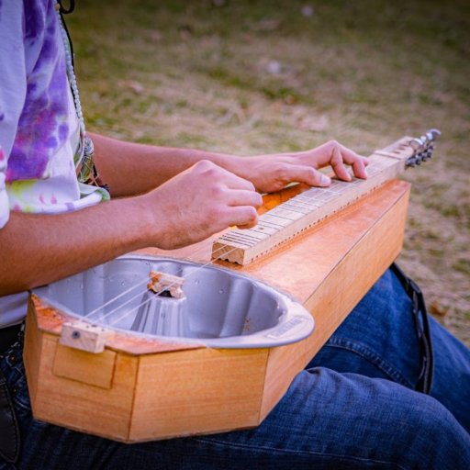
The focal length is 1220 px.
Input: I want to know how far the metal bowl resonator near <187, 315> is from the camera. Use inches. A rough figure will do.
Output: Depth: 43 in.
